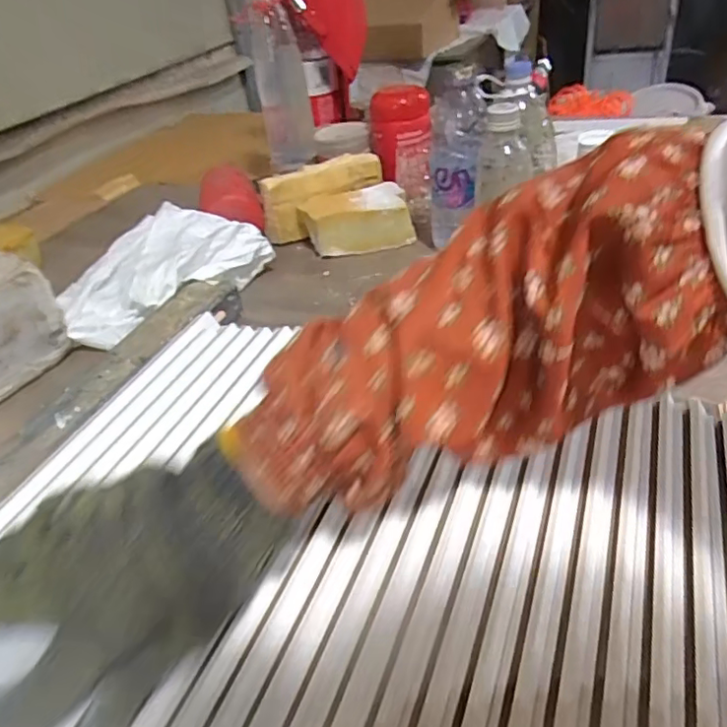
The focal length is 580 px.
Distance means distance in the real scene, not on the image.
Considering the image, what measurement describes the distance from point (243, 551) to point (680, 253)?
226mm

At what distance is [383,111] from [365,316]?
57.0 cm

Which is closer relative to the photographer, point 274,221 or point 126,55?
point 274,221

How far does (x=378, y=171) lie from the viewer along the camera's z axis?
0.731 metres

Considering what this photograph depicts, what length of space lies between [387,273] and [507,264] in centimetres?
39.6

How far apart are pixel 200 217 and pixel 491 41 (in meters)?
1.259

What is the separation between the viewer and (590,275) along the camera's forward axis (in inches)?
9.67

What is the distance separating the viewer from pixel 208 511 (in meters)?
0.267

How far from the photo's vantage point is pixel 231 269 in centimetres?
62.6

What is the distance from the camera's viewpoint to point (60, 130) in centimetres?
100.2

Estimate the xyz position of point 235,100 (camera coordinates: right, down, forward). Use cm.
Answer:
(-31.1, -64.0, 142.6)

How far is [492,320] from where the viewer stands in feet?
0.896

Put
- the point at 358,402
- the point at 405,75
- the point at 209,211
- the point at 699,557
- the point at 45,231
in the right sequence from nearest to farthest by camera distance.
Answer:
the point at 358,402 < the point at 699,557 < the point at 209,211 < the point at 45,231 < the point at 405,75

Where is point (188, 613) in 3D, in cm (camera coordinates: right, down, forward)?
(-7.9, 11.3, 26.5)

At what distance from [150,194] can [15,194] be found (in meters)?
0.246

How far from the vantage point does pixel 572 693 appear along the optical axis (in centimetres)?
25.8

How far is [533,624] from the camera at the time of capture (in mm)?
296

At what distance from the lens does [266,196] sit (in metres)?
0.703

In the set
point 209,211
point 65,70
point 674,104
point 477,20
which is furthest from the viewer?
point 674,104

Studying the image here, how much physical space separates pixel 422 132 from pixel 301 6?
0.243 metres

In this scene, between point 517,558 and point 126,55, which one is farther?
point 126,55

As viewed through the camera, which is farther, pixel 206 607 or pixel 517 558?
pixel 517 558

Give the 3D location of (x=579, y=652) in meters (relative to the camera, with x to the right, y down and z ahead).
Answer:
(0.102, 0.136, 0.275)
